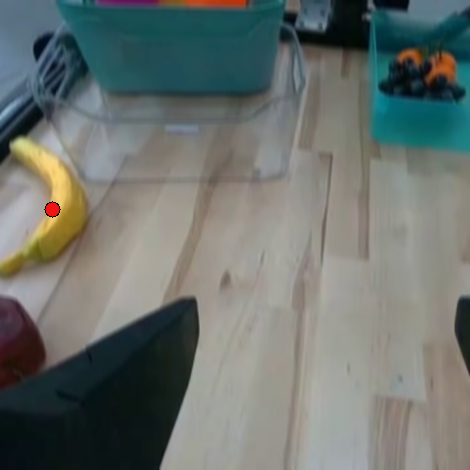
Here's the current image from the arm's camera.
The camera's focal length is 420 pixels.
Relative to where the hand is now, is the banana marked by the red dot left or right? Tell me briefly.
That's left.
